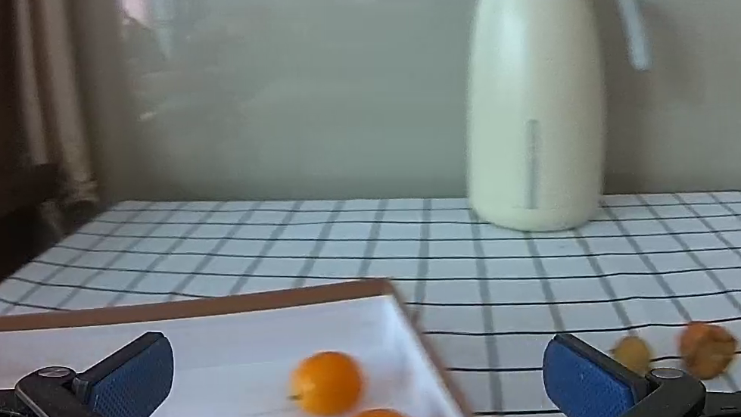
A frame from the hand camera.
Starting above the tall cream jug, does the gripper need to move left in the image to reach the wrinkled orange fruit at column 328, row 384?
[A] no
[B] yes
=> [B] yes
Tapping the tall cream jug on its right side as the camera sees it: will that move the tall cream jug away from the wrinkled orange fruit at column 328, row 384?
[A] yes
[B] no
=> [B] no
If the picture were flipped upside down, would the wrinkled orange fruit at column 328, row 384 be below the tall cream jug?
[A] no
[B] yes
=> [A] no
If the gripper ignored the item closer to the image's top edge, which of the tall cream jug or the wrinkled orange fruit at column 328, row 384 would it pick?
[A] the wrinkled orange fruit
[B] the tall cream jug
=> [A] the wrinkled orange fruit
